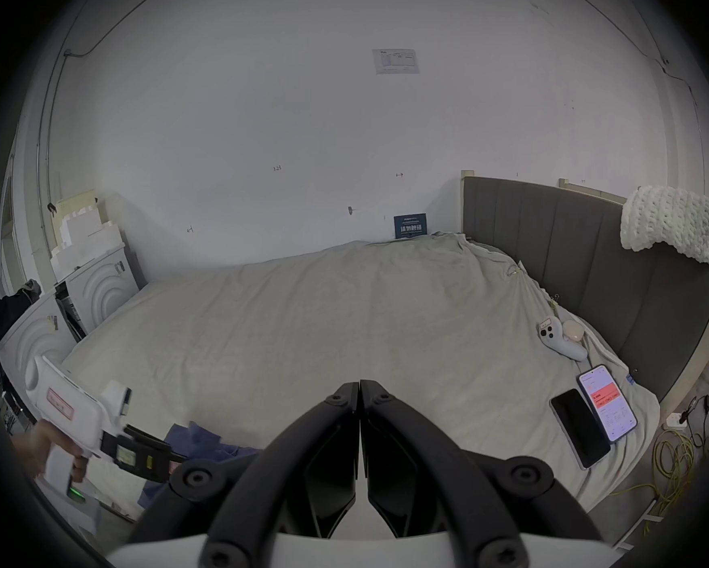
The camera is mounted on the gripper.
Find the depth of the spot at x=459, y=214. Answer: 1157 millimetres.
How far is the spot at x=254, y=166 from me, looking through this camera? Answer: 1024 millimetres.
In this picture, how far from the camera is the spot at x=269, y=253? Answer: 1237 millimetres.
Please tell me the depth of the spot at x=455, y=236 as seen from the camera. Answer: 1024 millimetres.
